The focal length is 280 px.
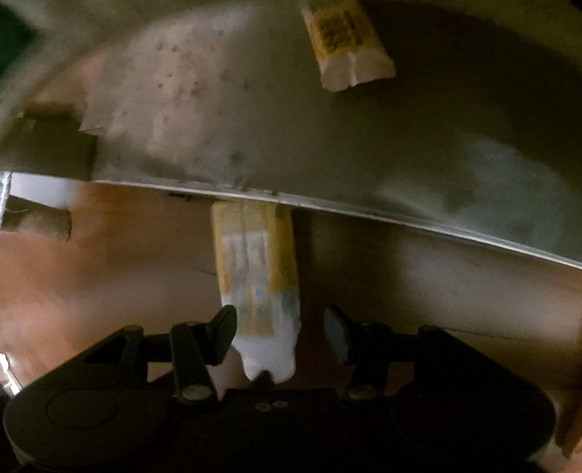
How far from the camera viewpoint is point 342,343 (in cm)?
10.0

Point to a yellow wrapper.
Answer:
(344,41)

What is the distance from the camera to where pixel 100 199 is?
0.269 metres

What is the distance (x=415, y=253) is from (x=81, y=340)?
417 millimetres

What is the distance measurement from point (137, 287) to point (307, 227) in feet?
0.610

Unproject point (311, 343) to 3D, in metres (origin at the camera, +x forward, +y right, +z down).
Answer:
(0.200, 0.016, 0.080)

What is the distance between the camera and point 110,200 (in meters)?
0.263

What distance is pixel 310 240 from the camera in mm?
200

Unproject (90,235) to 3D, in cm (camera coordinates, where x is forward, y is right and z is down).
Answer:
(27.6, -24.0, -0.3)

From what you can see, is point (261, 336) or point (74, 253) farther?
point (74, 253)

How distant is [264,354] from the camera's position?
167 mm

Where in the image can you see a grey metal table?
[250,140]

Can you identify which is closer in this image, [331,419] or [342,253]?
[331,419]

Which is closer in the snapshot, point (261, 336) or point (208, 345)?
point (208, 345)

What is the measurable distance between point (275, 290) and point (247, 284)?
0.057ft

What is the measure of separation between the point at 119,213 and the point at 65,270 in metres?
0.153

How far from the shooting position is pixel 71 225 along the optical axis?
29.2cm

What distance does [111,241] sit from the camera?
0.863 ft

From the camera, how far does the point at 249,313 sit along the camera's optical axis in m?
0.164
